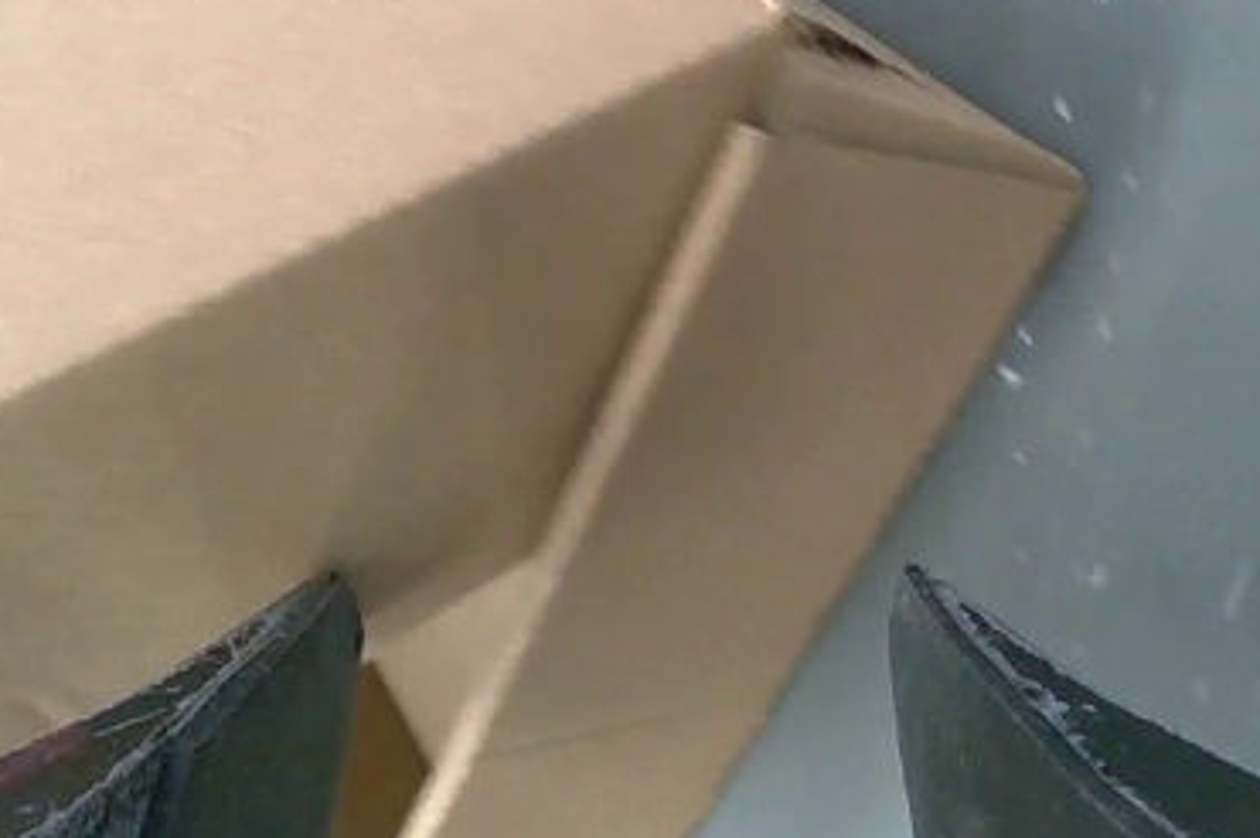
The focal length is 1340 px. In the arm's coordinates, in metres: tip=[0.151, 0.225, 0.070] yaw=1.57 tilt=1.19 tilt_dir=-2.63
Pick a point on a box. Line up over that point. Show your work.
Box: at (168, 172)
Spot straight below the gripper: (954, 589)
Error right in the image ≈ -0.009 m
Error up in the image ≈ 0.042 m
Image right, in the arm's axes = (cos(yaw), sin(yaw)) = (cos(1.57), sin(1.57)) = (0.001, 1.000)
Image up, in the arm's axes = (-sin(yaw), cos(yaw)) = (-1.000, 0.001)
Move = error right × image right + error up × image up = -0.009 × (0.001, 1.000) + 0.042 × (-1.000, 0.001) = (-0.042, -0.009) m
Goal = tip + move = (0.151, 0.225) + (-0.042, -0.009) = (0.109, 0.216) m
Length of the move = √((-0.042)² + (-0.009)²) = 0.043 m
Lined up to begin with (within 0.02 m)? 0.043 ≥ 0.02, so no
